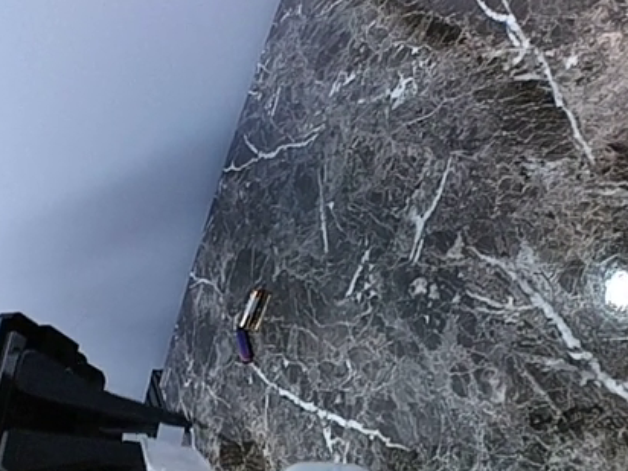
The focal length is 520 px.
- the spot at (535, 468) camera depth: 8.2 in
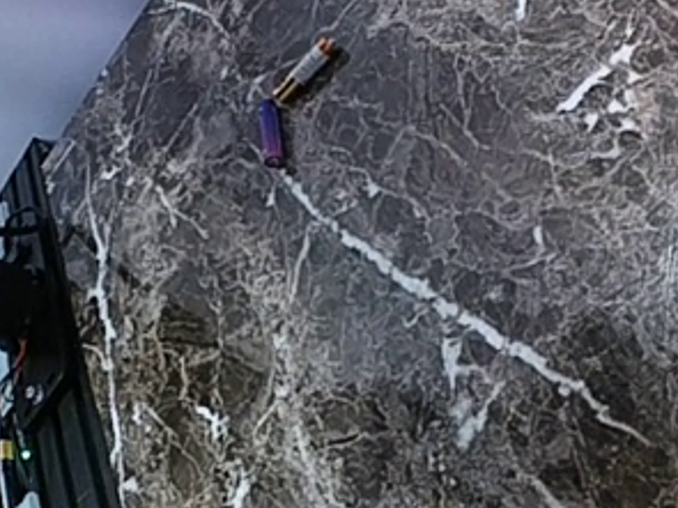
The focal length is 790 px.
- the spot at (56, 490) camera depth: 18.1 in
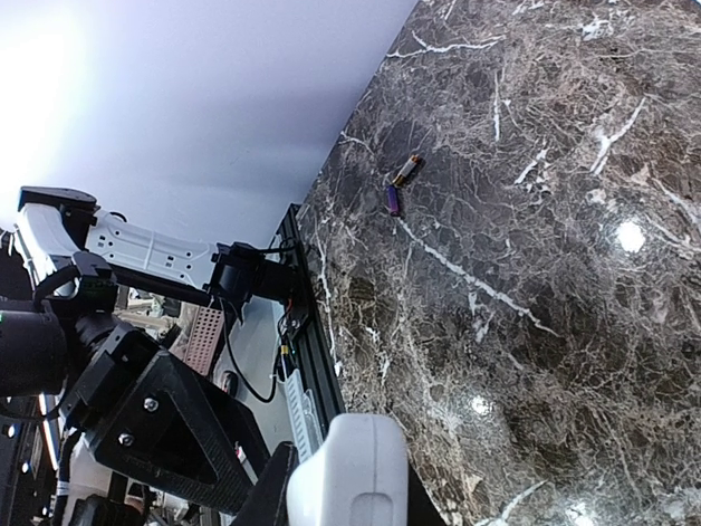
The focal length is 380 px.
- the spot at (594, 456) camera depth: 7.0 in
